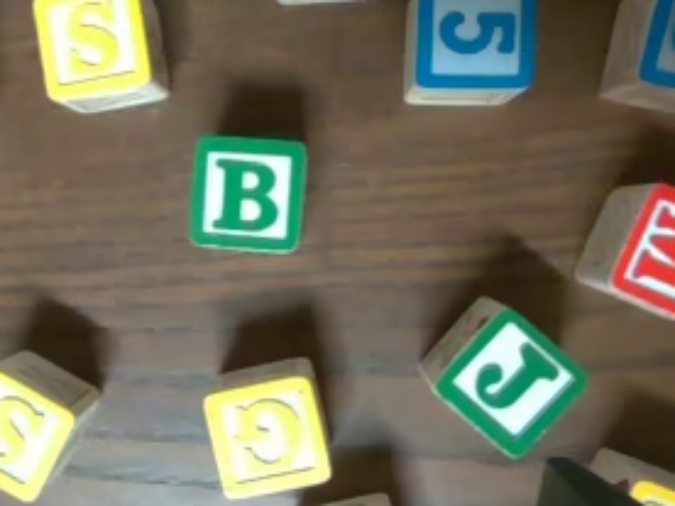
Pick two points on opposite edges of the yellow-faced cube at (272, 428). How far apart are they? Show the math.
Physical size ≈ 3.0 cm
Opposite edges: (213, 440), (321, 419)
Size in the image = √((321 − 213)² + (440 − 419)²) = 110 px
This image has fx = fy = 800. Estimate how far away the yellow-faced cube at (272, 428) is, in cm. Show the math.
Distance from the camera = focal length × physical size ÷ size in the image = 800 × 3.0 ÷ 110 = 21.8 cm
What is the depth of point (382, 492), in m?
0.245
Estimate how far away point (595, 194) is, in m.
0.234
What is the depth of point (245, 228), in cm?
21.6
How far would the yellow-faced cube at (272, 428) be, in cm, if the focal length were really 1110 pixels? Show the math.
Distance from the camera = focal length × physical size ÷ size in the image = 1110 × 3.0 ÷ 110 = 30.3 cm
